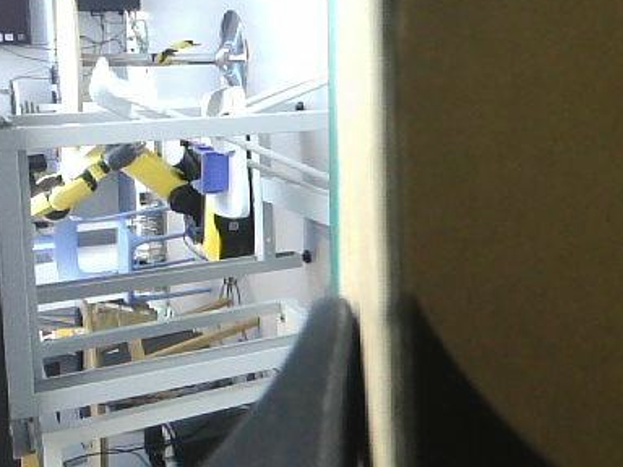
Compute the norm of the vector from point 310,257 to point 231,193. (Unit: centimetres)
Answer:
74 cm.
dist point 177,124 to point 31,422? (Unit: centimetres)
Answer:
77 cm.
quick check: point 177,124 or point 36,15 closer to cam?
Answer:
Point 177,124.
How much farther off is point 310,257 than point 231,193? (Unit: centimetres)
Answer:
66 cm.
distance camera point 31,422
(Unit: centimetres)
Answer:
199 cm.
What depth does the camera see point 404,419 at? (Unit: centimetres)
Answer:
9 cm.
